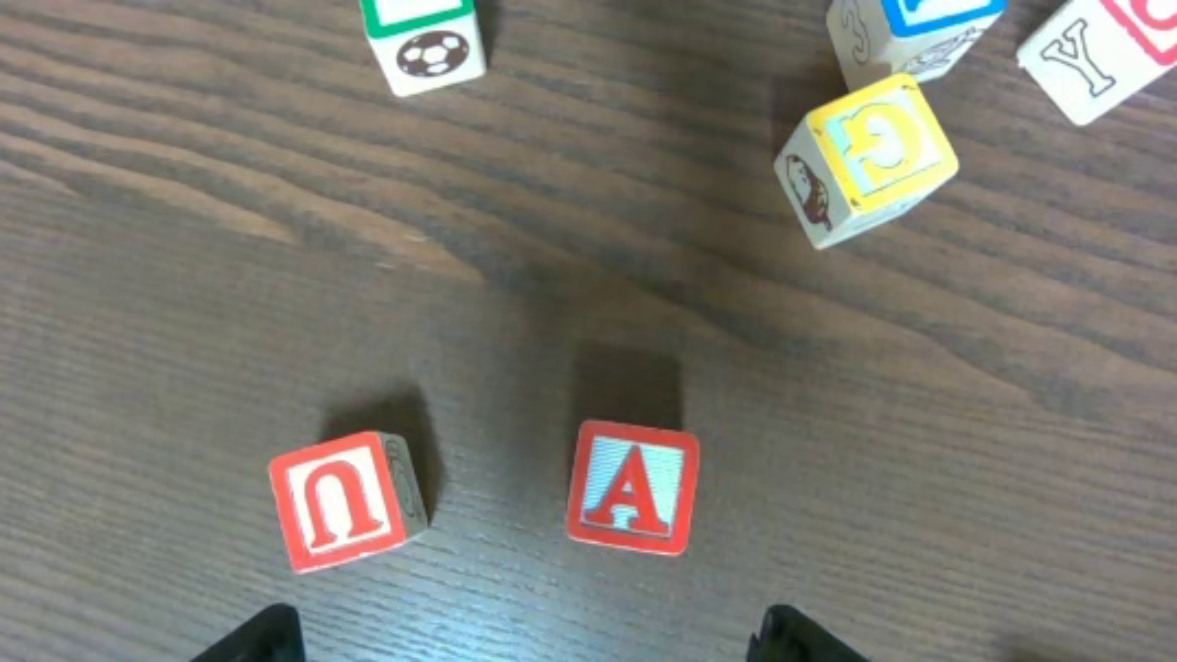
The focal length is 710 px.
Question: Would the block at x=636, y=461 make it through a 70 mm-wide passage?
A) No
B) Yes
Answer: B

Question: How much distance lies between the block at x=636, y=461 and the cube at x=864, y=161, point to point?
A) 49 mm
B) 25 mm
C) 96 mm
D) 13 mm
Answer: C

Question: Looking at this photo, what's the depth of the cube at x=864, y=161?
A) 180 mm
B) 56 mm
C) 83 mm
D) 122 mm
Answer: A

